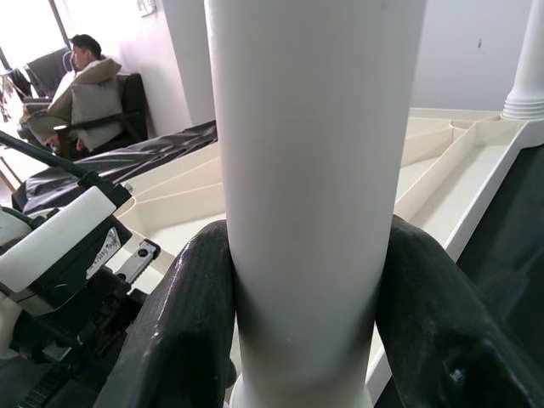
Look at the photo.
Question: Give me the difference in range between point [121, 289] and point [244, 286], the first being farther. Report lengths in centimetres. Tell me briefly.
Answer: The difference in camera distance, point [121, 289] minus point [244, 286], is 10.9cm.

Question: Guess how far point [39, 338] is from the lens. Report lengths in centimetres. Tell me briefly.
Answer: Seen from the camera, point [39, 338] lies at a depth of 16.0cm.

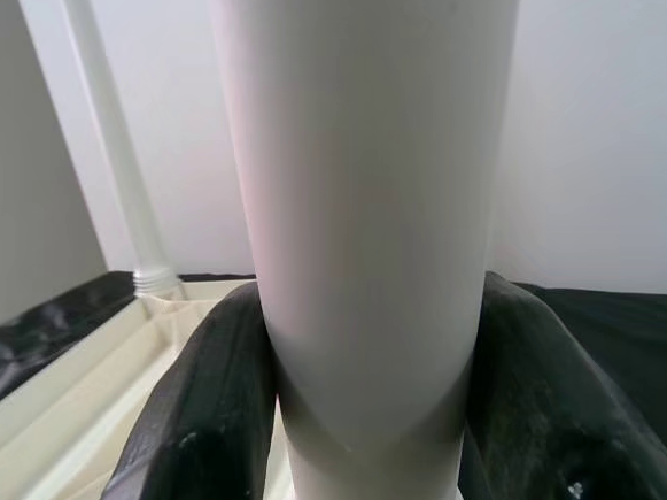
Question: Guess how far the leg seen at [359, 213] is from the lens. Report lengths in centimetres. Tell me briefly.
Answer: Seen from the camera, the leg seen at [359, 213] lies at a depth of 5.8cm.

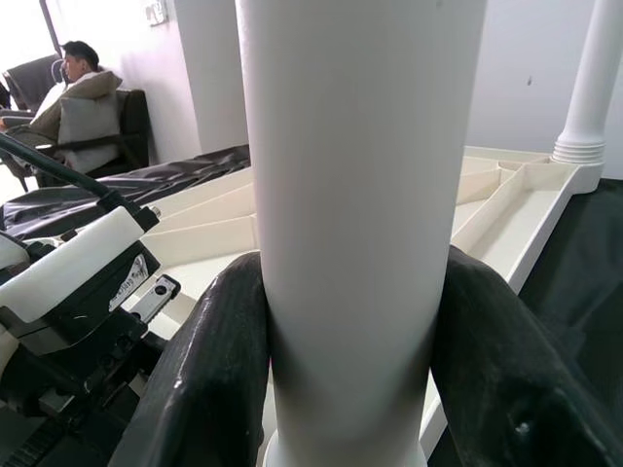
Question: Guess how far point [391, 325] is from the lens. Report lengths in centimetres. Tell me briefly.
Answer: Seen from the camera, point [391, 325] lies at a depth of 6.7cm.

